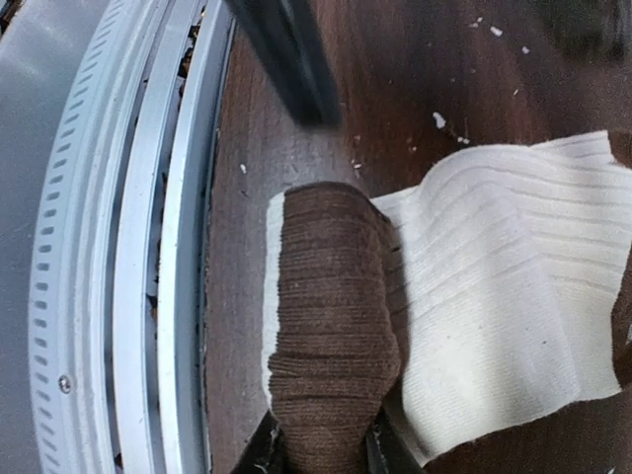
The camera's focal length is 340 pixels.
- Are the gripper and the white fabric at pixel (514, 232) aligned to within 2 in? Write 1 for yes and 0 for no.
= 0
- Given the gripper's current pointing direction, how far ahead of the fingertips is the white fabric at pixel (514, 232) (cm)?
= 1.5
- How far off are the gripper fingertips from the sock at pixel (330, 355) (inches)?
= 1.2
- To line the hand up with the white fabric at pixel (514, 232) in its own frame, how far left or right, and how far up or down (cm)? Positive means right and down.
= (5.4, -5.4)
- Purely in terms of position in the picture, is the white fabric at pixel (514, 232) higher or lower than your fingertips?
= higher
